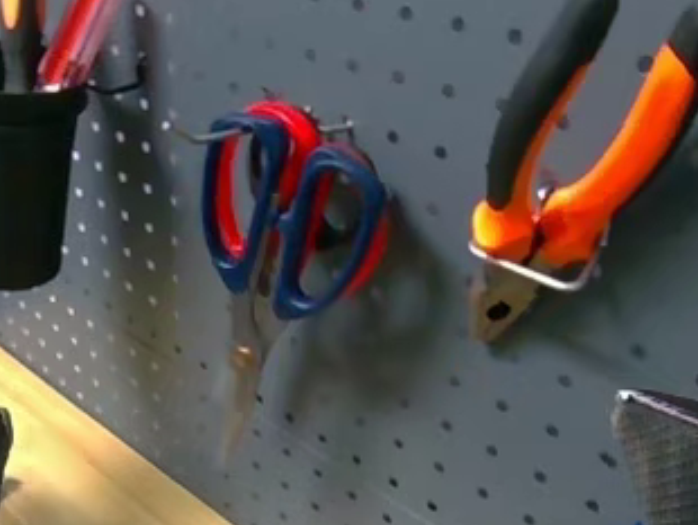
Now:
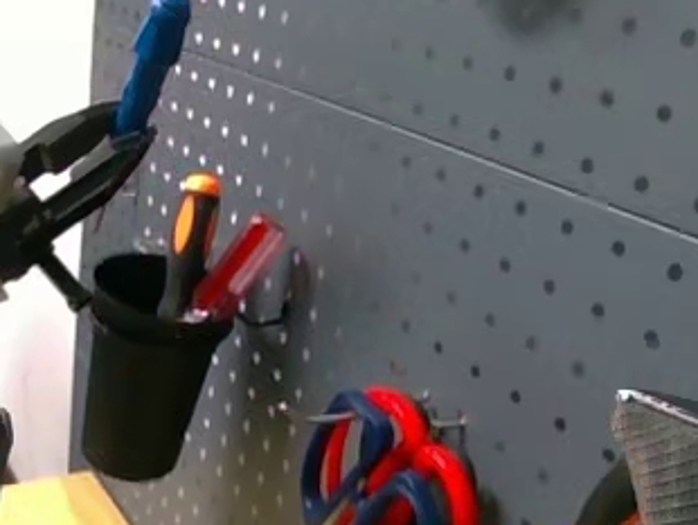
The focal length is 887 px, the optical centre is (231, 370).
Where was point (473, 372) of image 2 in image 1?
[350, 67]
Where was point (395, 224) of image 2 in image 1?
out of view
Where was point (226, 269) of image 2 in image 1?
[67, 33]
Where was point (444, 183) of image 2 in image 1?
out of view
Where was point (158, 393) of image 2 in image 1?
[27, 182]
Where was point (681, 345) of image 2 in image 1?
out of view
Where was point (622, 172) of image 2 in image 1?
out of view
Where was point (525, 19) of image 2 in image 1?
out of view
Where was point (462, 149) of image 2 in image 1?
out of view
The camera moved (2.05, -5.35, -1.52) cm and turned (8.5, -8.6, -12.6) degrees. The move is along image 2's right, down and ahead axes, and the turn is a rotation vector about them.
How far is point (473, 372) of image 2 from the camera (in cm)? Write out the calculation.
Match in image 1: (350, 67)
Lens distortion: small
Without the rotation = (350, 67) rotated by (-8.5, 8.6, 12.6) degrees = (531, 246)
Disparity in y = 246 - 372 = -126 px
Pixels from centre = 246 - 370 = -124 px
Depth = (focal length × move down - pixels from centre × move ahead) / disparity = (887 × (-5.35) - (-124) × (-1.52)) / (-126) = (-4745.45 - 188.48) / (-126) = -4933.93 / (-126) = 39.2 cm
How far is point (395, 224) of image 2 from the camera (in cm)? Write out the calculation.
Match in image 1: out of view, so can't triangulate
Depth by eye ≈ 42.3 cm
